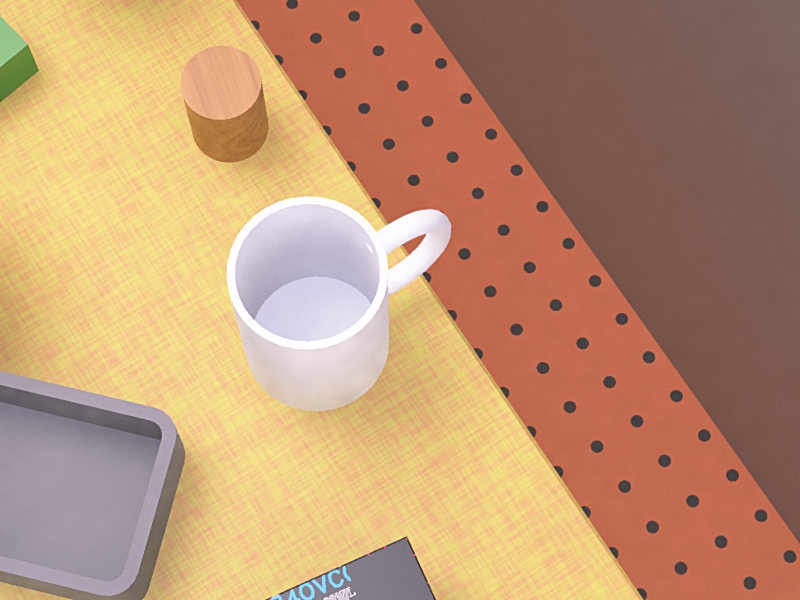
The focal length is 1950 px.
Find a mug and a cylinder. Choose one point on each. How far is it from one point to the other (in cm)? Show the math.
Mug: pixel (322, 294), depth ~ 88.4 cm
Cylinder: pixel (225, 103), depth ~ 86.3 cm
Offset in the image plane ~ 9.4 cm
Depth offset = 88.4 - 86.3 = 2.1 cm
Total distance = sqrt(offset in the image plane**2 + depth offset**2) = sqrt(9.4**2 + 2.1**2) = 9.6 cm
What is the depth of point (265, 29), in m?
1.678
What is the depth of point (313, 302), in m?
0.883
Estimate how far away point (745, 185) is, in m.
1.227
